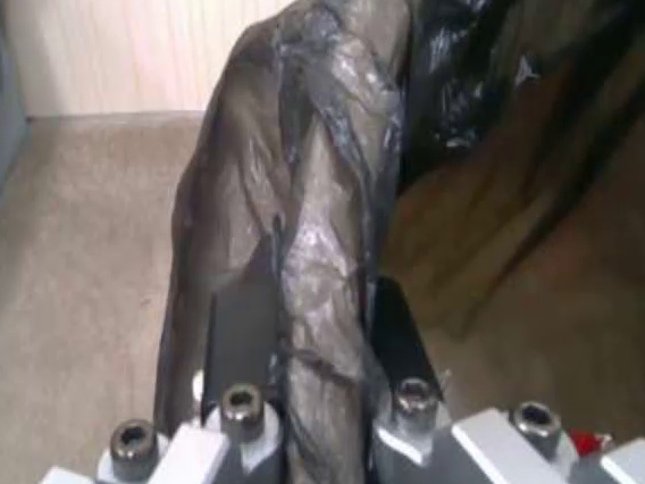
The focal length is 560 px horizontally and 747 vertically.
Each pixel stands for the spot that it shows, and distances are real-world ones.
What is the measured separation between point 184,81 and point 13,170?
0.286 meters

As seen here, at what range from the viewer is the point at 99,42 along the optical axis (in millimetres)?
818

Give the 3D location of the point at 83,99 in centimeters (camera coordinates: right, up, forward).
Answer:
(-39.0, 17.4, 86.8)

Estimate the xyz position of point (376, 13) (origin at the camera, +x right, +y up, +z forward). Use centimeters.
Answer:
(1.3, 4.3, 14.2)

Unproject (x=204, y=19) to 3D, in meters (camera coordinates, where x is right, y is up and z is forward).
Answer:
(-0.176, 0.246, 0.814)

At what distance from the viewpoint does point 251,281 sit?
133 mm

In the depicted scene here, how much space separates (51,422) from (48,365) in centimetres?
6.5

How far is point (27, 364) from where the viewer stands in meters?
0.614

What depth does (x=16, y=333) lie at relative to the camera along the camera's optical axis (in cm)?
63.8

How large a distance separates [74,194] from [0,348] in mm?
220

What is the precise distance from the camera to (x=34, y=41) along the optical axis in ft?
2.637

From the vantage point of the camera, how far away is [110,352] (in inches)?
24.80

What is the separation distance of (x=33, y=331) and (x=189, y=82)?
0.383m

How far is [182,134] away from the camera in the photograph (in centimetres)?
87.7

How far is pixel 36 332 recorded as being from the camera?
2.103ft

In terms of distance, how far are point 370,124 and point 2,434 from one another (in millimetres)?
587

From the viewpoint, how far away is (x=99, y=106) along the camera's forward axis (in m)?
0.879
